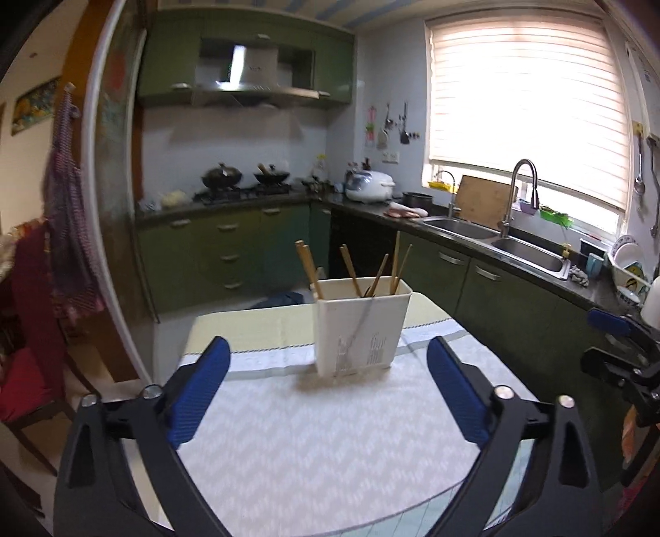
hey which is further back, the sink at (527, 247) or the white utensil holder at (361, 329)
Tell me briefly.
It's the sink.
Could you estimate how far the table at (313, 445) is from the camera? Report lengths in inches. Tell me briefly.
11.1 inches or so.
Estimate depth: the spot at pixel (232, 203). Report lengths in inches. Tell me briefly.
It's roughly 62.0 inches from the lens.
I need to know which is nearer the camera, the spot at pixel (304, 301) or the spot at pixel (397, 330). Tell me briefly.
The spot at pixel (397, 330) is in front.
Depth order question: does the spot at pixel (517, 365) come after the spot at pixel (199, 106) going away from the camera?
no
